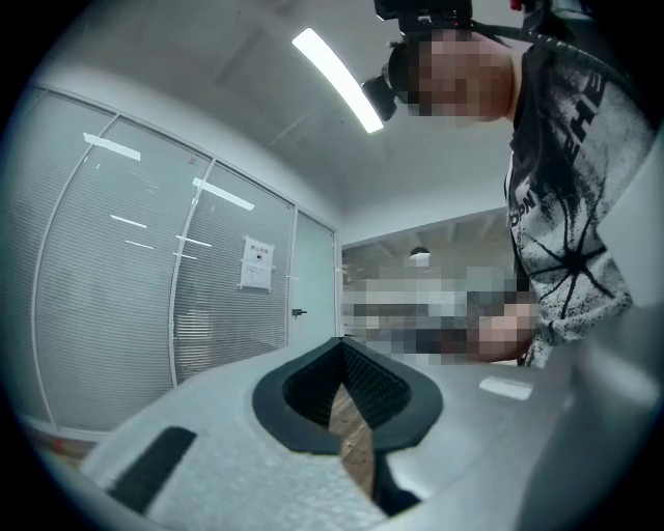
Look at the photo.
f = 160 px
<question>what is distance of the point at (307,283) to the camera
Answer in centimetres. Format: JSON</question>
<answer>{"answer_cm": 204.2}</answer>
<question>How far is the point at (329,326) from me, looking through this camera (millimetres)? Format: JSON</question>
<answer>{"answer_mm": 2273}</answer>
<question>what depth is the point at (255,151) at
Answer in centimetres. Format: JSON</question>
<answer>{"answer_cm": 160.6}</answer>
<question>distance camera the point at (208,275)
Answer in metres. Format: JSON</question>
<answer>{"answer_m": 1.065}</answer>
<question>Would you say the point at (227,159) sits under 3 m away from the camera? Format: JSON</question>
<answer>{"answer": true}</answer>
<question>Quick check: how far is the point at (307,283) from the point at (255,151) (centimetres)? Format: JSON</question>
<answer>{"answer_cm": 184.6}</answer>
